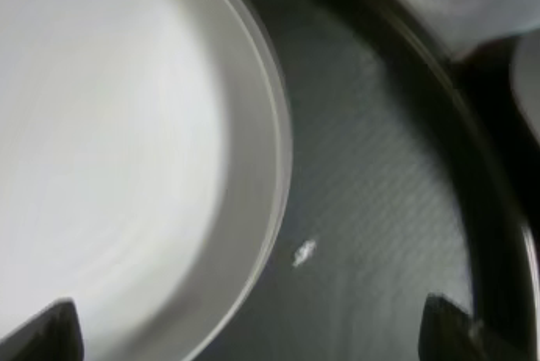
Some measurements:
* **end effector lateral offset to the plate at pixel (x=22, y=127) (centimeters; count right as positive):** -8.6
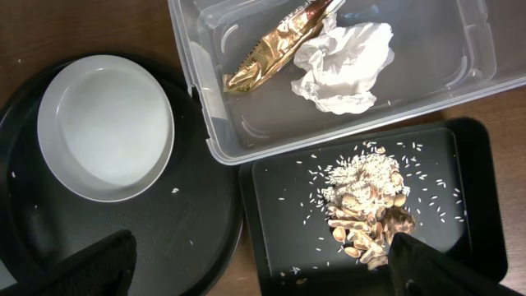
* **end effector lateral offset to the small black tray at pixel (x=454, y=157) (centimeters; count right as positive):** +23.1
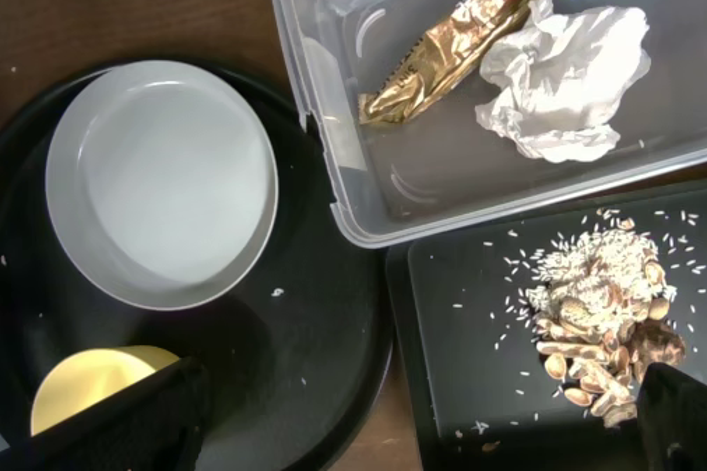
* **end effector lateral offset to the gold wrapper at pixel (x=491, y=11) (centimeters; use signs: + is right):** +4.5
